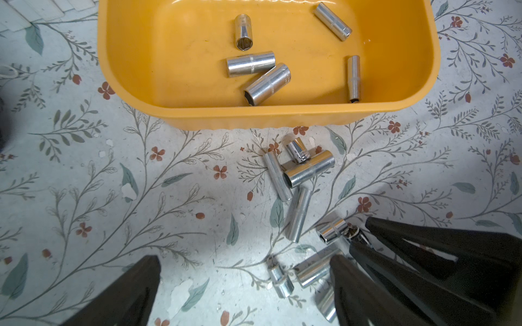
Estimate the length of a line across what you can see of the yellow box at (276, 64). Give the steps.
True size ≈ 24.0 cm
Edge pixels: (100, 64), (439, 64)
Size in pixels = 439 − 100 = 339 px
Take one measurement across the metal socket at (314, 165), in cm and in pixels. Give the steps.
True size ≈ 5.0 cm
Edge pixels: (286, 181), (333, 156)
Size in pixels = √((333 − 286)² + (181 − 156)²) = 53 px
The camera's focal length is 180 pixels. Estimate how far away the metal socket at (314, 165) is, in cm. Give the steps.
Distance from the camera = focal length × true size ÷ size in pixels = 180 × 5.0 ÷ 53 = 17.0 cm
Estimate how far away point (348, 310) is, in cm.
8.3
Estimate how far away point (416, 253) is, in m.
0.157
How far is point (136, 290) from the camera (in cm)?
7.9
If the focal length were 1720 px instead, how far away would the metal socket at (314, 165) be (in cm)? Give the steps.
Distance from the camera = focal length × true size ÷ size in pixels = 1720 × 5.0 ÷ 53 = 162.3 cm
